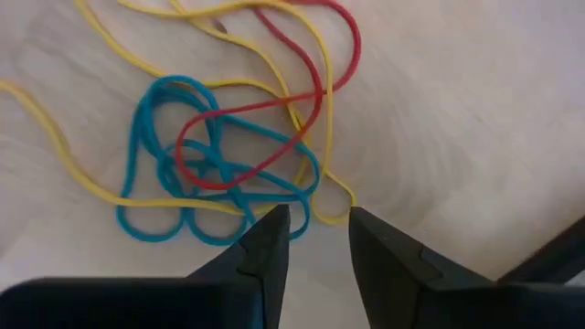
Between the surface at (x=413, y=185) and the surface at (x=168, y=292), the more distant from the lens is the surface at (x=413, y=185).
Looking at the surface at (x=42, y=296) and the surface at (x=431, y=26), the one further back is the surface at (x=431, y=26).
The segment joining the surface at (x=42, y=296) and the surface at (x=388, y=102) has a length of 11.8 centimetres.
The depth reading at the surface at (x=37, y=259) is 13.4 centimetres.
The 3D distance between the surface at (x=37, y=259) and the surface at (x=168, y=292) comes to 14.5 centimetres.
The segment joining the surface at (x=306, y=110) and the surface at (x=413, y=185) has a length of 6.1 centimetres.
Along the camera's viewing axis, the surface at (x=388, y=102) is 12.2 centimetres out.
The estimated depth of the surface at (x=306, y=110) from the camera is 12.0 centimetres.
